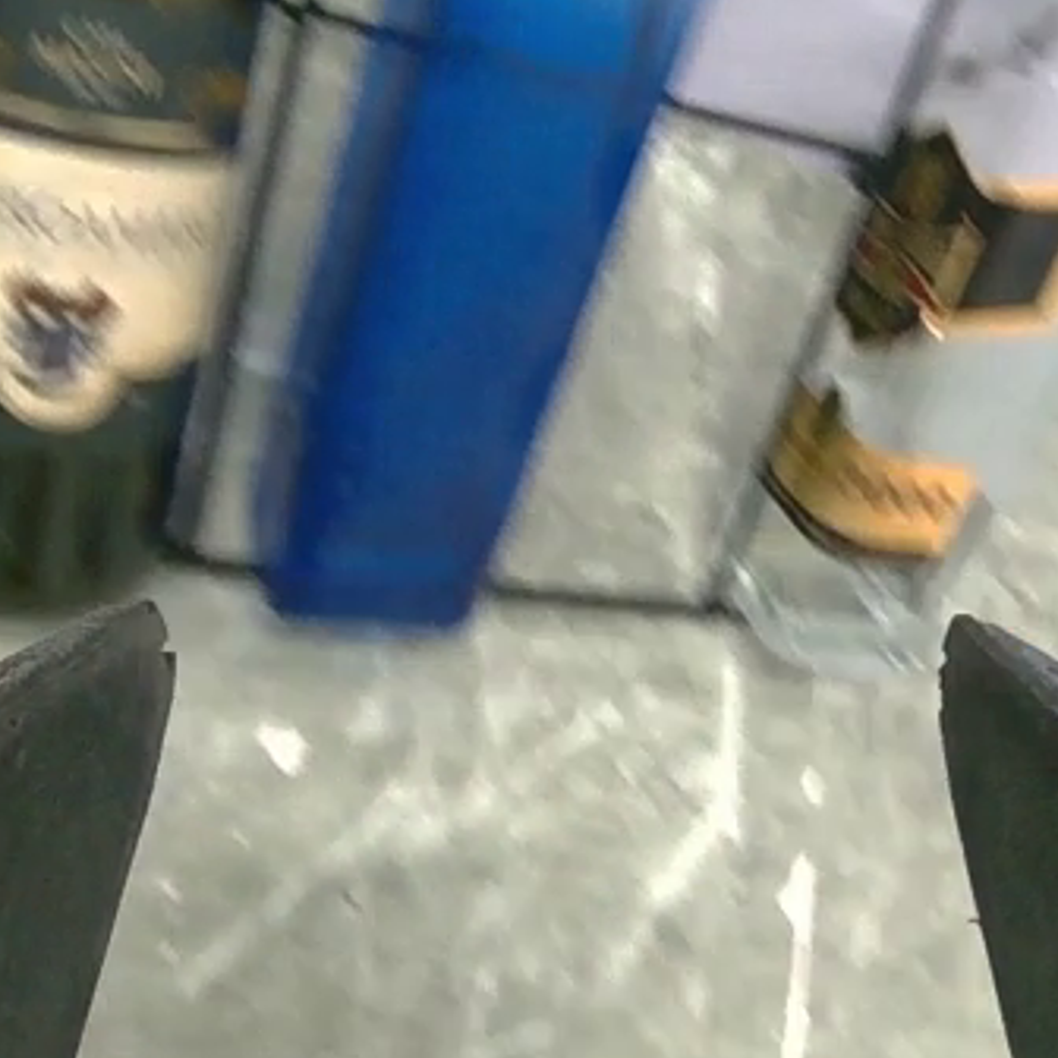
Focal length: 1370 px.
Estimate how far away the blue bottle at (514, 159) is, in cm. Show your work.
Actual size ≈ 6.7 cm
Edges: (356, 101), (622, 199)
Size in pixels = √((622 - 356)² + (199 - 101)²) = 283 px
Depth = focal length × actual size / size in pixels = 1370 × 6.7 / 283 = 32.4 cm
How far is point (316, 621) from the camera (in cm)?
37.1
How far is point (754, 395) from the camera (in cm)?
50.2
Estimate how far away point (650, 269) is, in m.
0.50
